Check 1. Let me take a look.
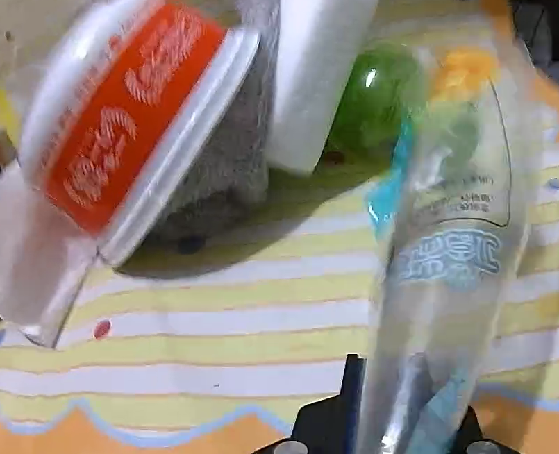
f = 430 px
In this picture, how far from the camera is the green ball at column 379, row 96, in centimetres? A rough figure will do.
21 cm
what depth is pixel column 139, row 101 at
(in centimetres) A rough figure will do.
16 cm
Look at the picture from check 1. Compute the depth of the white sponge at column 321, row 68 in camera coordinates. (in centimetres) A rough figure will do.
19 cm
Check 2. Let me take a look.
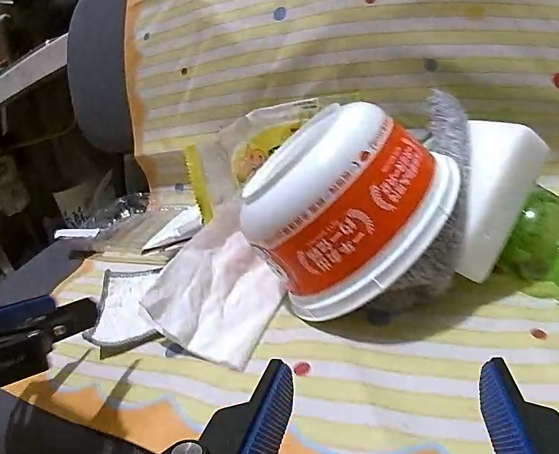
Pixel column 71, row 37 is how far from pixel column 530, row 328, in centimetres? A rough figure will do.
68 cm
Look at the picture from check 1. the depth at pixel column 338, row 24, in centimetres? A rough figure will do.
19 cm
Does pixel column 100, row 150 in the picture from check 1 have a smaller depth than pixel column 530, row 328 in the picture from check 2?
yes
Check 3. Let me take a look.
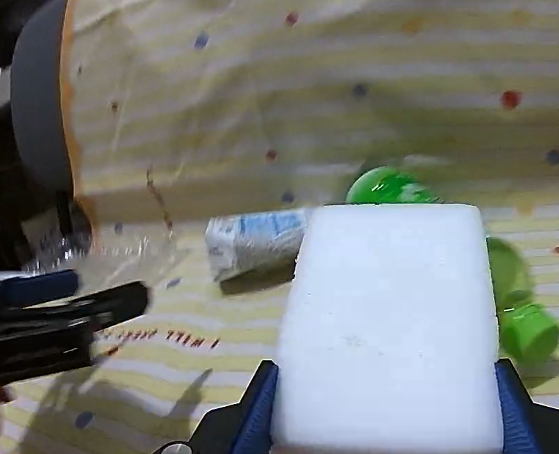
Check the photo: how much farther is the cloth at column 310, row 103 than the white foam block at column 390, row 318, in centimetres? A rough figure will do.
24 cm
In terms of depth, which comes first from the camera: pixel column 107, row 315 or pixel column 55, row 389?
pixel column 107, row 315
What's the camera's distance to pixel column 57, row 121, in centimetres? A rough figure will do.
50 cm
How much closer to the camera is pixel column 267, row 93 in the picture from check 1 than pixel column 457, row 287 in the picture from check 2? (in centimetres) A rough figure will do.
8 cm
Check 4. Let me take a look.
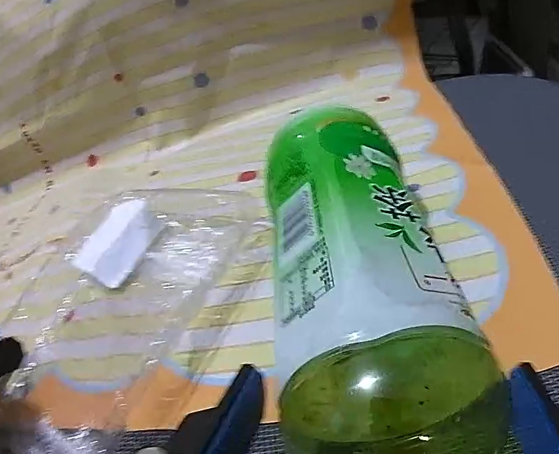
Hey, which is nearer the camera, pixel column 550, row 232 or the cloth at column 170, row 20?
pixel column 550, row 232
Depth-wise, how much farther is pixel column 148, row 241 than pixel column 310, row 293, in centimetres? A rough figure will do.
16 cm
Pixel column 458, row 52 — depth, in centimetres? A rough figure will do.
39 cm
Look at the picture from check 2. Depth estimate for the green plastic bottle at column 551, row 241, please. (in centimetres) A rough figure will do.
24 cm
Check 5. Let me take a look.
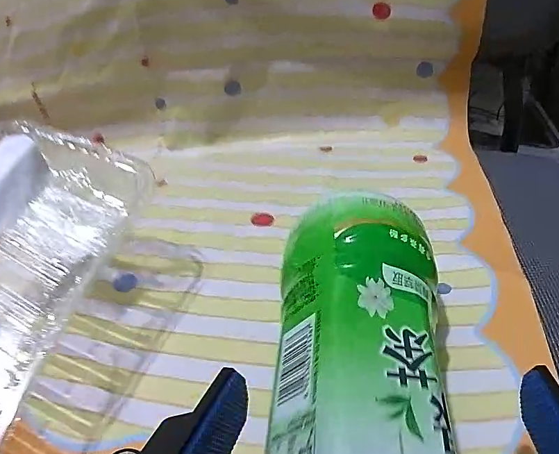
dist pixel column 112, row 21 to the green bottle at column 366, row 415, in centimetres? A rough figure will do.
39 cm
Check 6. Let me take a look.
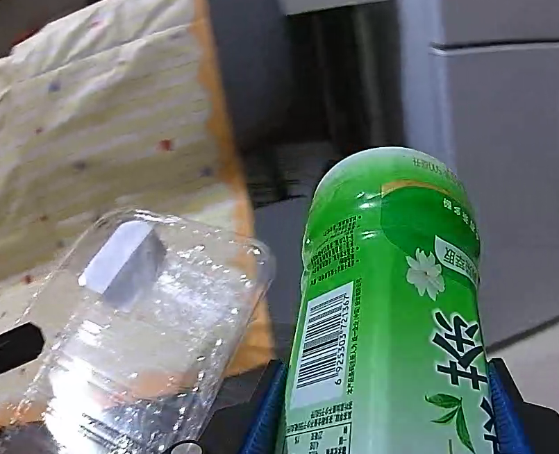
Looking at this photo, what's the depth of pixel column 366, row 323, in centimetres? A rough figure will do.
10 cm
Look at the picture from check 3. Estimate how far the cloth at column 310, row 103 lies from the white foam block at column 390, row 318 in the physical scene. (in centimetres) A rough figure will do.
27 cm
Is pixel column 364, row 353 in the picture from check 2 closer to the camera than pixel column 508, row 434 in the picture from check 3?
no
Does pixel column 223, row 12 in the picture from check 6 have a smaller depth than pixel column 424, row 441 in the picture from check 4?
no
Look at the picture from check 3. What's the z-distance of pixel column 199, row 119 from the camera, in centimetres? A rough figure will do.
40 cm
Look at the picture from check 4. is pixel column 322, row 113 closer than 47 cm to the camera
yes
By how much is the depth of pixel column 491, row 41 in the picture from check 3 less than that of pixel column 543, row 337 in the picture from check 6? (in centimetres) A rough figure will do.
48 cm
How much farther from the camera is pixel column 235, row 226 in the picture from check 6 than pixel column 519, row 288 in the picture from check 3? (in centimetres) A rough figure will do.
34 cm
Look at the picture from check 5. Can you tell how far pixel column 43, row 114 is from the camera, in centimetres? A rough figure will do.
43 cm
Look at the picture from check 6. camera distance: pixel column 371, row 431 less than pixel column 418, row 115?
yes
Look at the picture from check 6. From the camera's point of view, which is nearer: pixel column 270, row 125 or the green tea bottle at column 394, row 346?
the green tea bottle at column 394, row 346
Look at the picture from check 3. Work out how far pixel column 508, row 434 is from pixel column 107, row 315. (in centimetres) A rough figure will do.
19 cm
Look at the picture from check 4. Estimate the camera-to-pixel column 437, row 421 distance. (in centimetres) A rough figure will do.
9 cm
